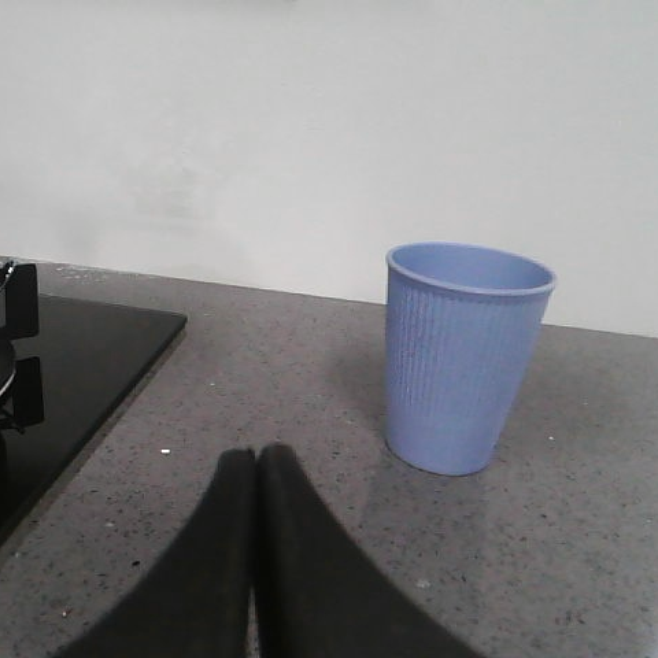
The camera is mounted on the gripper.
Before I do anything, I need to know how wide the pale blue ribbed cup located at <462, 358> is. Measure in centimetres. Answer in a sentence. To fit around the pale blue ribbed cup located at <462, 358>, the fingers should spread 6.8 centimetres.
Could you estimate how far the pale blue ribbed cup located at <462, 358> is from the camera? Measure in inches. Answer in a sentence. Along the camera's viewing axis, the pale blue ribbed cup located at <462, 358> is 12.3 inches out.
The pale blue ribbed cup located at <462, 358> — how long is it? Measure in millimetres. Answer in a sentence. The physical length of the pale blue ribbed cup located at <462, 358> comes to roughly 122 millimetres.
